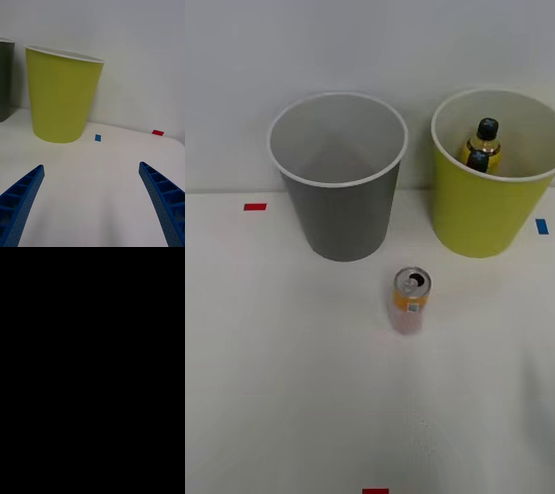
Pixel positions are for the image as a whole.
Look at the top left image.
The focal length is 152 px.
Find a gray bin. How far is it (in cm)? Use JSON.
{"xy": [5, 81], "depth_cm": 41.7}
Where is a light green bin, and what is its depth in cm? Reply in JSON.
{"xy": [61, 100], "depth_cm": 36.1}
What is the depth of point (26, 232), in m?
0.223
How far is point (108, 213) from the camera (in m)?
0.274
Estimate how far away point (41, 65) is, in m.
0.321
